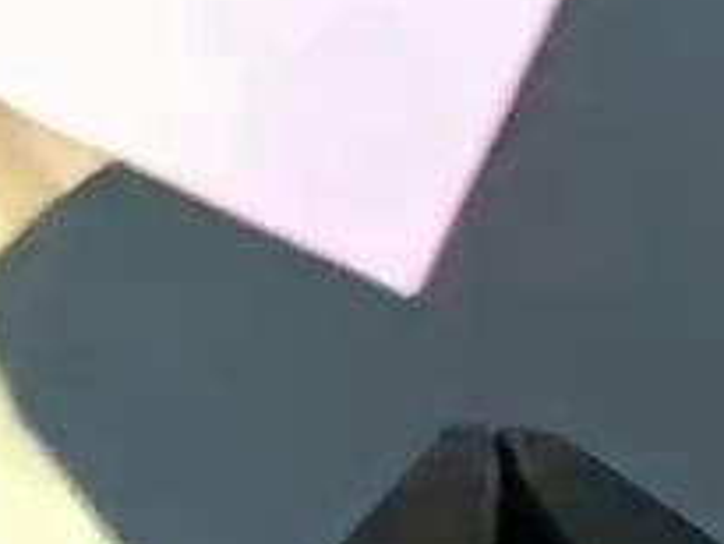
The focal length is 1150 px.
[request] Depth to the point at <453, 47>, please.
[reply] 19.4 cm.
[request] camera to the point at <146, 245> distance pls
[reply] Close to 20.2 cm.
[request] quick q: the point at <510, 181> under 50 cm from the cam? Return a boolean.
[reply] True
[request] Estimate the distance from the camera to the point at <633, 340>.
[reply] It's 18.8 cm away.
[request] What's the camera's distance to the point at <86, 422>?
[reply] About 20.4 cm from the camera.
